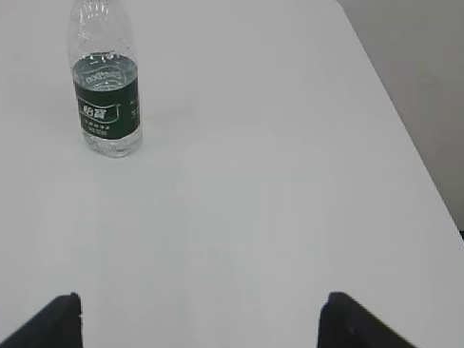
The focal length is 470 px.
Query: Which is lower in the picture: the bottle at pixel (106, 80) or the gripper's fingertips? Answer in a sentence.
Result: The gripper's fingertips are lower in the picture.
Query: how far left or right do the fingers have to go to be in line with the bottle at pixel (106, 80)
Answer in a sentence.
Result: The arm's lateral step to align the jaws with the bottle at pixel (106, 80) is 7.2cm to the left.
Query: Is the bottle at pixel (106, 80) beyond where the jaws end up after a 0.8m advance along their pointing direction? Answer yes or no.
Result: no
